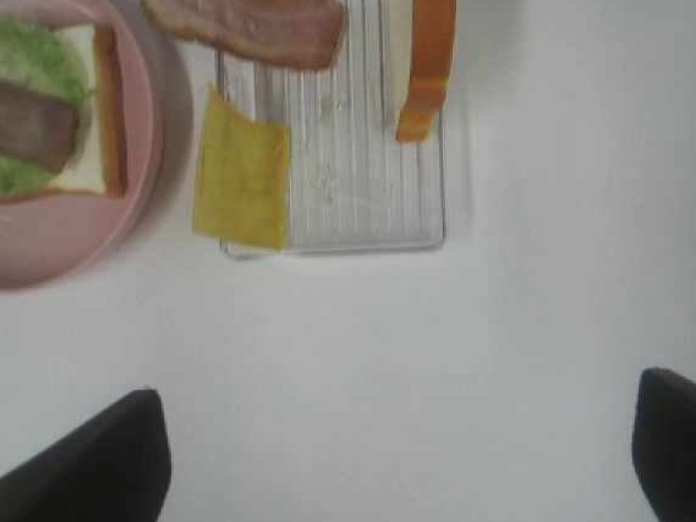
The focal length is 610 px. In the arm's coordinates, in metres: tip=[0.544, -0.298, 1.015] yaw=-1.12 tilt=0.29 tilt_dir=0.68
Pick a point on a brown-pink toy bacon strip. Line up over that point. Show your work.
Brown-pink toy bacon strip: at (277, 32)
Going straight down, the gripper lands at: (408, 278)
Offset right in the picture ≈ -0.086 m
Offset up in the picture ≈ 0.157 m
Picture right, in the arm's axes = (cos(yaw), sin(yaw)) = (cos(-1.12), sin(-1.12)) = (0.436, -0.900)
Picture up, in the arm's axes = (-sin(yaw), cos(yaw)) = (0.900, 0.436)
Move = offset right × picture right + offset up × picture up = -0.086 × (0.436, -0.900) + 0.157 × (0.900, 0.436) = (0.104, 0.146) m
New position = tip + move = (0.544, -0.298) + (0.104, 0.146) = (0.648, -0.152) m
Length of the move = √(0.104² + 0.146²) = 0.179 m
Lined up before the move (within 0.02 m)? 0.179 ≥ 0.02, so no
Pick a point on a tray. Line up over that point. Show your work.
Tray: at (363, 191)
Going straight down, the gripper lands at: (408, 278)
Offset right in the picture ≈ -0.029 m
Offset up in the picture ≈ 0.056 m
Picture right, in the arm's axes = (cos(yaw), sin(yaw)) = (cos(-1.12), sin(-1.12)) = (0.436, -0.900)
Picture up, in the arm's axes = (-sin(yaw), cos(yaw)) = (0.900, 0.436)
Move = offset right × picture right + offset up × picture up = -0.029 × (0.436, -0.900) + 0.056 × (0.900, 0.436) = (0.038, 0.051) m
New position = tip + move = (0.544, -0.298) + (0.038, 0.051) = (0.582, -0.247) m
Length of the move = √(0.038² + 0.051²) = 0.064 m
Lined up before the move (within 0.02 m)? 0.064 ≥ 0.02, so no
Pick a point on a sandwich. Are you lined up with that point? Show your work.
Sandwich: at (60, 83)
Going straight down, the gripper lands at: (408, 278)
Offset right in the picture ≈ -0.221 m
Offset up in the picture ≈ 0.121 m
Picture right, in the arm's axes = (cos(yaw), sin(yaw)) = (cos(-1.12), sin(-1.12)) = (0.436, -0.900)
Picture up, in the arm's axes = (-sin(yaw), cos(yaw)) = (0.900, 0.436)
Move = offset right × picture right + offset up × picture up = -0.221 × (0.436, -0.900) + 0.121 × (0.900, 0.436) = (0.013, 0.252) m
New position = tip + move = (0.544, -0.298) + (0.013, 0.252) = (0.557, -0.046) m
Length of the move = √(0.013² + 0.252²) = 0.252 m
Lined up (within 0.02 m)? 0.252 ≥ 0.02, so no
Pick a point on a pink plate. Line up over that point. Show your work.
Pink plate: at (51, 236)
Going straight down, the gripper lands at: (408, 278)
Offset right in the picture ≈ -0.244 m
Offset up in the picture ≈ 0.023 m
Picture right, in the arm's axes = (cos(yaw), sin(yaw)) = (cos(-1.12), sin(-1.12)) = (0.436, -0.900)
Picture up, in the arm's axes = (-sin(yaw), cos(yaw)) = (0.900, 0.436)
Move = offset right × picture right + offset up × picture up = -0.244 × (0.436, -0.900) + 0.023 × (0.900, 0.436) = (-0.086, 0.230) m
New position = tip + move = (0.544, -0.298) + (-0.086, 0.230) = (0.458, -0.068) m
Length of the move = √((-0.086)² + 0.230²) = 0.246 m
Lined up before the move (within 0.02 m)? 0.246 ≥ 0.02, so no
